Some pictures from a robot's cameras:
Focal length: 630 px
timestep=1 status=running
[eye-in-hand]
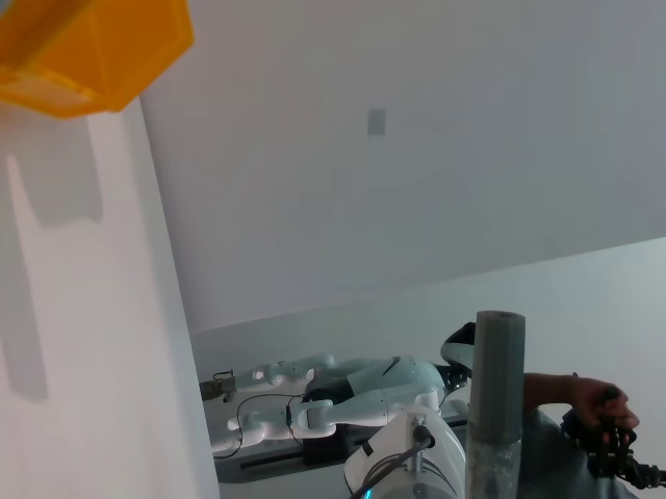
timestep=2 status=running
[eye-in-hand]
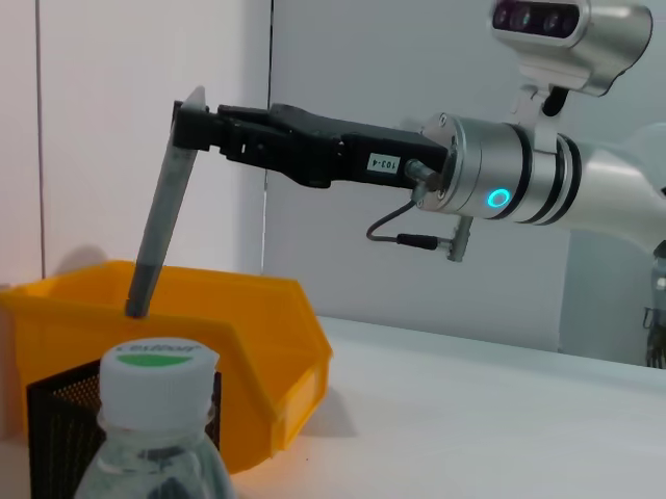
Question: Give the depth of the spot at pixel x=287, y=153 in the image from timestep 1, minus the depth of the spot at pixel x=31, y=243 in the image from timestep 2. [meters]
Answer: 0.256

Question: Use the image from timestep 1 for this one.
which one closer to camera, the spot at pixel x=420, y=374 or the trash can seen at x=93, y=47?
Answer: trash can seen at x=93, y=47

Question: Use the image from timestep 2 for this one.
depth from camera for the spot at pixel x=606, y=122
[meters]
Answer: 2.393

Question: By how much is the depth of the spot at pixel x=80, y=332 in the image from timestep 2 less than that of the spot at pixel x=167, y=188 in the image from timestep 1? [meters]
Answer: 0.311

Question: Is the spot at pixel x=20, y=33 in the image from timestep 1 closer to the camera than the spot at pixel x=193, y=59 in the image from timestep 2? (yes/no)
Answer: yes

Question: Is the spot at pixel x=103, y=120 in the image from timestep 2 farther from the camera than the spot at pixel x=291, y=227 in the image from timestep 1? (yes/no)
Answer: no

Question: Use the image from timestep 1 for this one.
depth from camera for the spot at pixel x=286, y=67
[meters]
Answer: 0.752

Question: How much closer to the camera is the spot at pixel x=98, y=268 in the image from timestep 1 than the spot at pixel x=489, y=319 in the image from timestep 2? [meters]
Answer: 0.327

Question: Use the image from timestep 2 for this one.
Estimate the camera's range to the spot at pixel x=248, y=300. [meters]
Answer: 0.548

